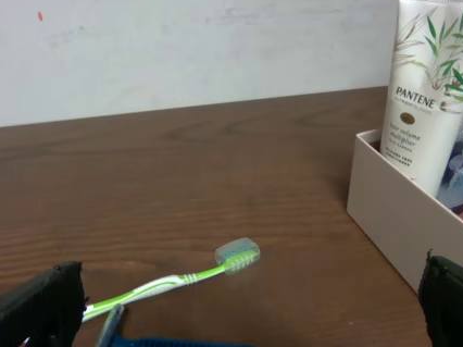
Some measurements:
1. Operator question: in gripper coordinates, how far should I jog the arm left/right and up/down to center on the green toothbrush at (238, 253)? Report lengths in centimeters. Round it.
You'd move 1 cm to the left and 15 cm down.
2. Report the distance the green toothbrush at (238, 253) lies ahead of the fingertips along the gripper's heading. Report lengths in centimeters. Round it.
Approximately 17 cm.
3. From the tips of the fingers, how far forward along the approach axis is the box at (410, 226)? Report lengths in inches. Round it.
6 in along the approach axis.
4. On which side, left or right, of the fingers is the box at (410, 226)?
Right, judging by the image.
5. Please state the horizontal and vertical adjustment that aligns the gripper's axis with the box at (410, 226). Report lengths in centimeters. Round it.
The alignment correction needed for the box at (410, 226) in the gripper's own frame is 13 cm to the right and 10 cm down.
